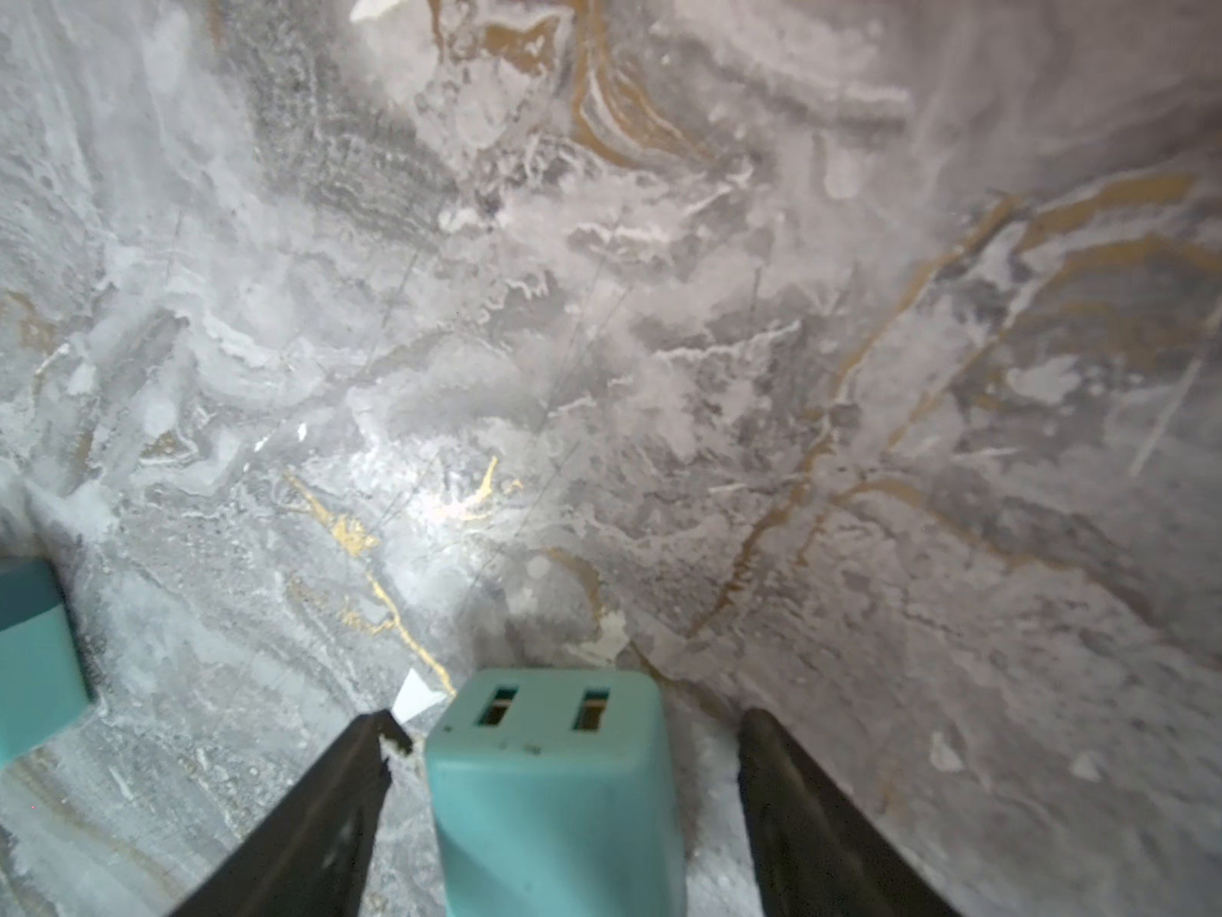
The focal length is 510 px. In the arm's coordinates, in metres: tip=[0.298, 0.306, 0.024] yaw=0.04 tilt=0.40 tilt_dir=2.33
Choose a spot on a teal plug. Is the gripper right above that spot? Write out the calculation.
Teal plug: pixel (551, 793)
Spot straight below the gripper: (574, 746)
Offset right in the picture ≈ 0.000 m
Offset up in the picture ≈ 0.004 m
Picture right, in the arm's axes = (cos(yaw), sin(yaw)) = (cos(0.04), sin(0.04)) = (0.999, 0.040)
Picture up, in the arm's axes = (-sin(yaw), cos(yaw)) = (-0.040, 0.999)
Move = offset right × picture right + offset up × picture up = 0.000 × (0.999, 0.040) + 0.004 × (-0.040, 0.999) = (0.000, 0.004) m
New position = tip + move = (0.298, 0.306) + (0.000, 0.004) = (0.298, 0.310) m
Distance to move = √(0.000² + 0.004²) = 0.004 m
Lined up (within 0.02 m)? 0.004 < 0.02, so yes
